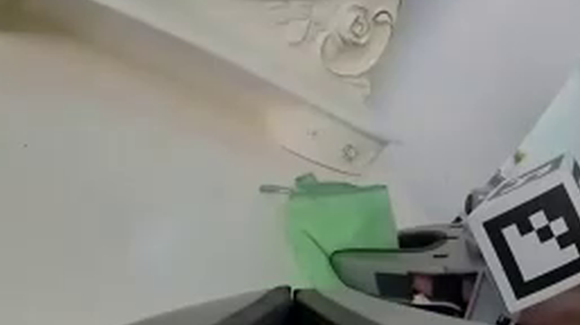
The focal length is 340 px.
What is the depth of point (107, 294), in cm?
16.2
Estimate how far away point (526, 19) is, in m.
0.619
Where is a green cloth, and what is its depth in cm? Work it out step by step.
Location: (328, 217)
Endpoints: (287, 231), (396, 231)
Span in pixels = 396 − 287 = 109 px
True span ≈ 9.3 cm
Distance = focal length × true span / span in pixels = 340 × 9.3 / 109 = 29.0 cm
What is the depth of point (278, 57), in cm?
50.9
